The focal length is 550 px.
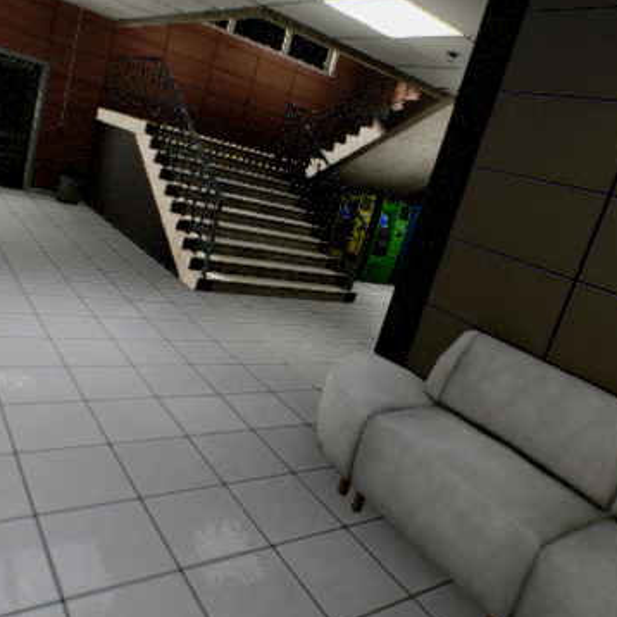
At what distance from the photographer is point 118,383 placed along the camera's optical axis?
3.89 metres

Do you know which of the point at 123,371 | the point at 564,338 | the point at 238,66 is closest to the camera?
the point at 564,338

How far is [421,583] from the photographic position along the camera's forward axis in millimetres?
2861

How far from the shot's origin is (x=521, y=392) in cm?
320

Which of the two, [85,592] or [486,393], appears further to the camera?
[486,393]

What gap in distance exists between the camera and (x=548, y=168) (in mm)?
3350

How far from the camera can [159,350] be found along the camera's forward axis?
464 centimetres

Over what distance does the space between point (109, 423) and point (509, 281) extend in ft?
8.66

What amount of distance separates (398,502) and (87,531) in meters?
1.54

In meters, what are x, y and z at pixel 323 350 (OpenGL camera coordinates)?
(0.14, -0.43, -5.87)

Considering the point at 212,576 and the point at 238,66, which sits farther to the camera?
the point at 238,66

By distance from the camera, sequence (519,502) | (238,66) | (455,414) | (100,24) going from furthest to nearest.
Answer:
(238,66), (100,24), (455,414), (519,502)

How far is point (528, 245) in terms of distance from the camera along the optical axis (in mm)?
3432

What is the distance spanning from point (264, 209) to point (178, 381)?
15.9 feet

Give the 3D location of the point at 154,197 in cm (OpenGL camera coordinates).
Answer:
(-228, 165, -793)

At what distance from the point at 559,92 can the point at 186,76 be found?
29.0 feet

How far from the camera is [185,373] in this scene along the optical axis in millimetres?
4372

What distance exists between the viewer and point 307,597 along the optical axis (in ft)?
8.33

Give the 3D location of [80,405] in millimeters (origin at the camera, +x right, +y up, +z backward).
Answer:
(-1455, -611, -3469)

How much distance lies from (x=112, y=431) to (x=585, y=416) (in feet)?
8.66

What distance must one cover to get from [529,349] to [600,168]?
1.11 meters

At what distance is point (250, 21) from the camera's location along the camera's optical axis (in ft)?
36.3

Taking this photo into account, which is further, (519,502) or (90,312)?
(90,312)
